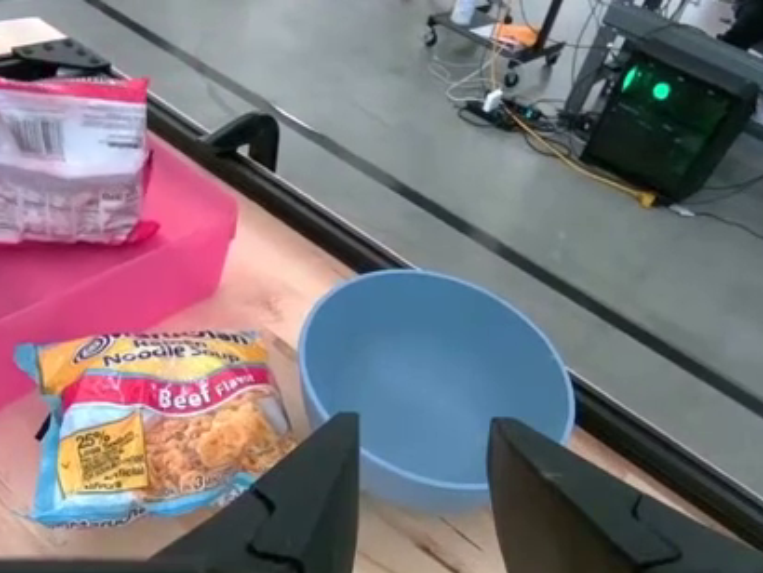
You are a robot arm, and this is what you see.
The left/right gap between the gripper fingers and the beef noodle pack measures 11.2 centimeters to the left.
The arm's lateral step to align the jaws with the packet is 20.9 centimeters to the left.
The approach-axis offset between the TCP and the beef noodle pack is 15.9 centimeters.
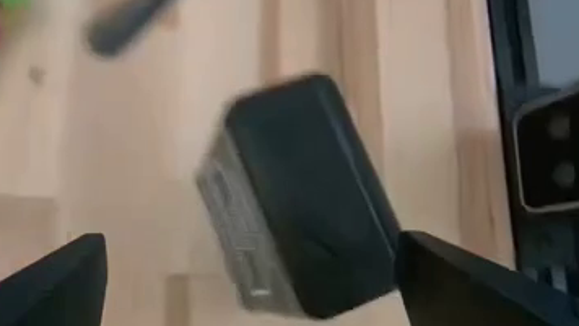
The left/right gap between the gripper fingers and the upright pepper tin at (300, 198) measures 1.0 centimeters to the right.
The approach-axis offset between the TCP and the upright pepper tin is 1.7 centimeters.
